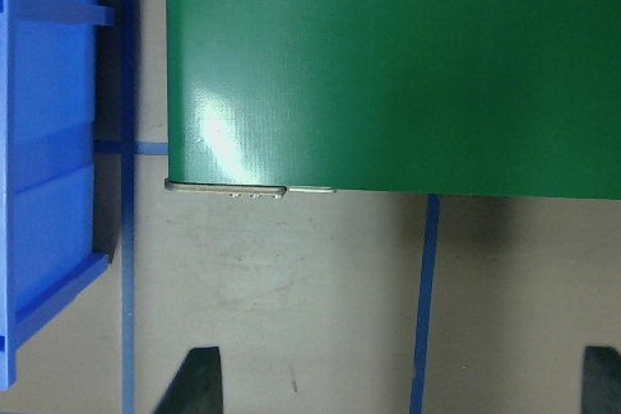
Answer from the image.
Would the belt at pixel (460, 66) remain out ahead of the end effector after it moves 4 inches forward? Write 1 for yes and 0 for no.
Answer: 1
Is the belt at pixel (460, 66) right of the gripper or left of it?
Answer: right
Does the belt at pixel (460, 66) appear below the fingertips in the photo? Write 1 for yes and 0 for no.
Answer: 0
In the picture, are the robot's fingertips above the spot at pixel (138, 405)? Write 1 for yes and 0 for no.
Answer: 1
